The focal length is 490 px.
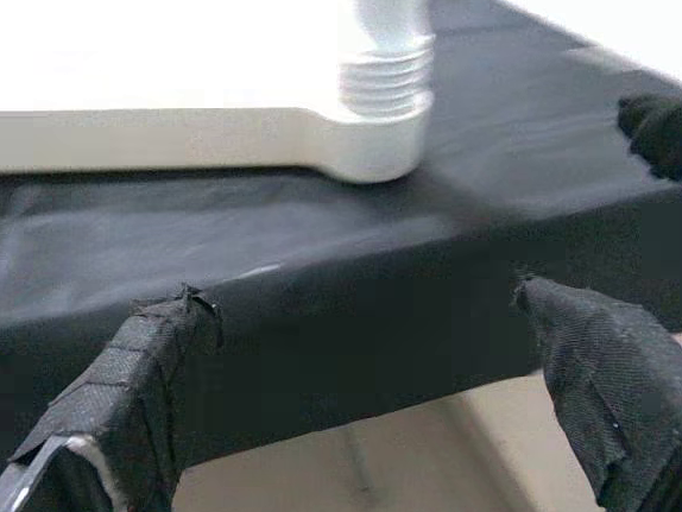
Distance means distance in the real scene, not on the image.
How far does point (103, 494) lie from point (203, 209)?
202mm

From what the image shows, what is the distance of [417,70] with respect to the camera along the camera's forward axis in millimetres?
232

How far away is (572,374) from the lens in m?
0.085

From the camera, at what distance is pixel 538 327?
10.0cm

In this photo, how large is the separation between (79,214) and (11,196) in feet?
0.137

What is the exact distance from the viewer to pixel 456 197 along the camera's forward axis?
250 millimetres

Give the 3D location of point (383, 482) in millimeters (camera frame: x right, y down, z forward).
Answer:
(69, 377, 791)

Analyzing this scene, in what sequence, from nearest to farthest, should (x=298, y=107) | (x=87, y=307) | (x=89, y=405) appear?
1. (x=89, y=405)
2. (x=87, y=307)
3. (x=298, y=107)

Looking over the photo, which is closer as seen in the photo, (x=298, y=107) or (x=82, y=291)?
(x=82, y=291)

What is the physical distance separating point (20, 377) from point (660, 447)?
223mm

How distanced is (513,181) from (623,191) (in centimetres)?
5.4

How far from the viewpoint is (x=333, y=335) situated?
0.226 m

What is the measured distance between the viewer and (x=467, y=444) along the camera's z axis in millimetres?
835

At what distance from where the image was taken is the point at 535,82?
390mm

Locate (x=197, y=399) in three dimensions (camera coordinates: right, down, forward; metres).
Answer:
(-0.026, 0.027, 0.088)

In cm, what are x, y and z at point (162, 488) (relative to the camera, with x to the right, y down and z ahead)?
(-2.8, 3.7, 7.5)

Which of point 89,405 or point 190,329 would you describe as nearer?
point 89,405

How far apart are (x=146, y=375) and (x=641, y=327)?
7.7cm

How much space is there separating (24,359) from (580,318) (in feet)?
0.683

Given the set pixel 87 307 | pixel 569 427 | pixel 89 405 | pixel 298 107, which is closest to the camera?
pixel 89 405

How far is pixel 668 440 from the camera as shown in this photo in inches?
2.49

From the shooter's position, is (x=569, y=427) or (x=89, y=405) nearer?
(x=89, y=405)

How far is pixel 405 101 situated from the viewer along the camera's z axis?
9.33 inches
